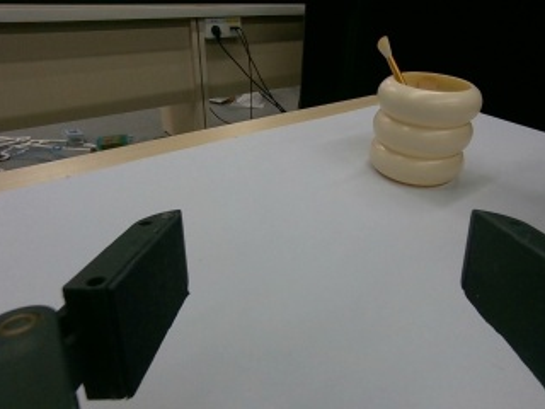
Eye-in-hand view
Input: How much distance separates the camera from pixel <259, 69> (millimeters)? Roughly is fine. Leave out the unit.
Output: 2248
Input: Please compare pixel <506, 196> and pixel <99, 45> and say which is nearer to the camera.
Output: pixel <506, 196>
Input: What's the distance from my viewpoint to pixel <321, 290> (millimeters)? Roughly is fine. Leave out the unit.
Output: 260
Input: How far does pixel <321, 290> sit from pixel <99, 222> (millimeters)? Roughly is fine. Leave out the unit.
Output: 200
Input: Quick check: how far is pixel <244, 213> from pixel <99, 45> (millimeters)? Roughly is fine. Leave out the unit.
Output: 1739
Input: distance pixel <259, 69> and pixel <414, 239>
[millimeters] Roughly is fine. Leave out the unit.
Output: 2124
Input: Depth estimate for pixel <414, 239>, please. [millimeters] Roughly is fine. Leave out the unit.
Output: 312
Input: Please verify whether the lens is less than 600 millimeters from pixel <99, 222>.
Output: yes
